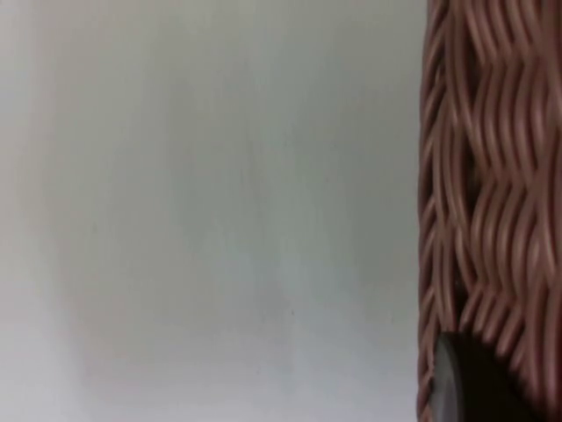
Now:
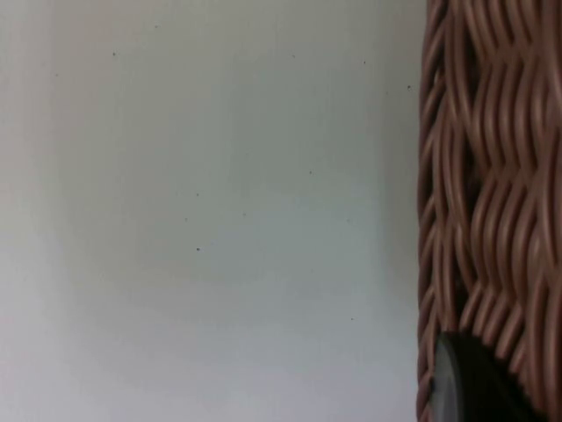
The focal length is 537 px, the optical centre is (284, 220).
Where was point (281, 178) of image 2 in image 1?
out of view
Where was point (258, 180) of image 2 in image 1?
out of view
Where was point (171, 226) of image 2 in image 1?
out of view
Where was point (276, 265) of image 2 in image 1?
out of view
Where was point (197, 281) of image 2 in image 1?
out of view
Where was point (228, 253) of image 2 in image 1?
out of view
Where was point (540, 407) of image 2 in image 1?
on the gripper
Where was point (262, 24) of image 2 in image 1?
out of view
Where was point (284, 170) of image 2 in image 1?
out of view
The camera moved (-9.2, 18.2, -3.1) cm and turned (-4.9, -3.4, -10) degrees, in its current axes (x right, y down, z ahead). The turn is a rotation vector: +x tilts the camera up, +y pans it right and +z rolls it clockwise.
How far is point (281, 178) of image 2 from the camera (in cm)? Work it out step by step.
In image 1: out of view, so can't triangulate
Depth: about 26.4 cm
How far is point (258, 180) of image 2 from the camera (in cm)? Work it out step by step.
In image 1: out of view, so can't triangulate
Depth: about 26.0 cm
